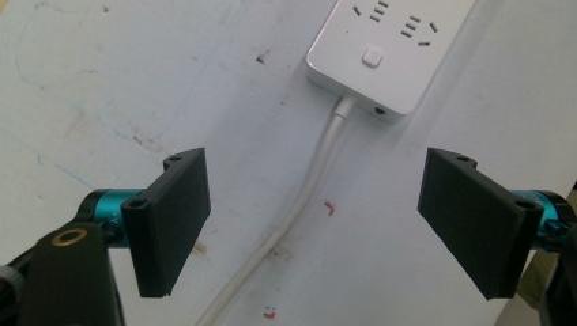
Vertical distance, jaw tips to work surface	12.2 centimetres
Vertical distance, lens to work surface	23.6 centimetres
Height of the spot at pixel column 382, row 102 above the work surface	2.9 centimetres
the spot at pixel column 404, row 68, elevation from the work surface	2.9 centimetres
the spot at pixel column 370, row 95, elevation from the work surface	2.9 centimetres
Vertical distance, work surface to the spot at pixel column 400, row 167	0.0 centimetres
